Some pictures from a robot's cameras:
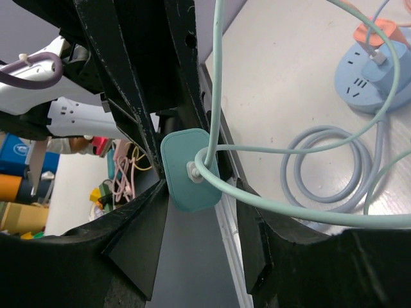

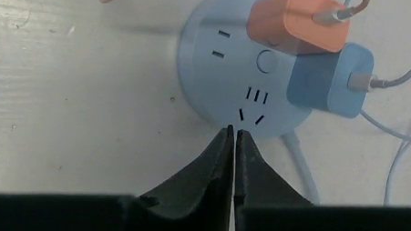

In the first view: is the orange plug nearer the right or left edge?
Right

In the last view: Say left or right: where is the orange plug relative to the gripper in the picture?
Right

